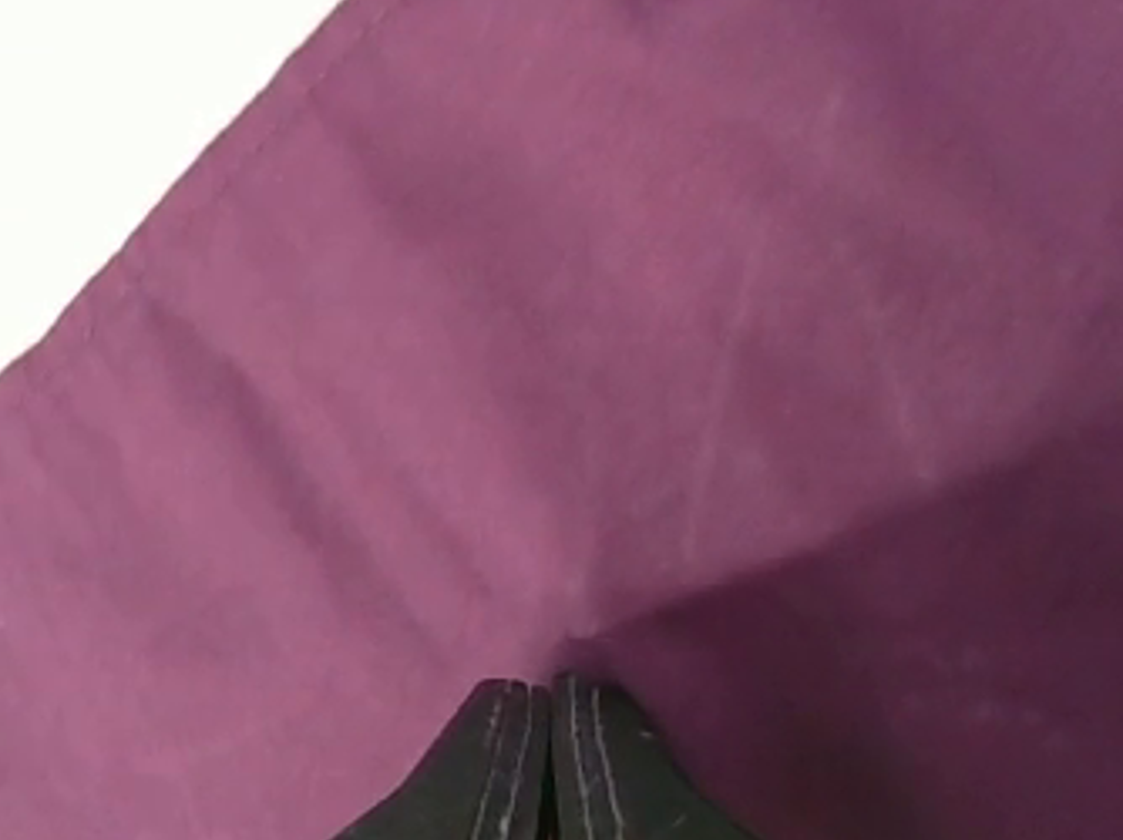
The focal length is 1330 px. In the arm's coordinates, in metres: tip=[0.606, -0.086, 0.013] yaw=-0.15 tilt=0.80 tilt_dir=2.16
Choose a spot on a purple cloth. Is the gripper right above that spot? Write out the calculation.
Purple cloth: at (943, 246)
Spot straight below the gripper: (538, 688)
Offset right in the image ≈ 0.042 m
Offset up in the image ≈ 0.052 m
Image right, in the arm's axes = (cos(yaw), sin(yaw)) = (cos(-0.15), sin(-0.15)) = (0.989, -0.149)
Image up, in the arm's axes = (-sin(yaw), cos(yaw)) = (0.149, 0.989)
Move = offset right × image right + offset up × image up = 0.042 × (0.989, -0.149) + 0.052 × (0.149, 0.989) = (0.049, 0.045) m
New position = tip + move = (0.606, -0.086) + (0.049, 0.045) = (0.655, -0.041) m
Length of the move = √(0.049² + 0.045²) = 0.067 m
Lined up (within 0.02 m)? 0.067 ≥ 0.02, so no
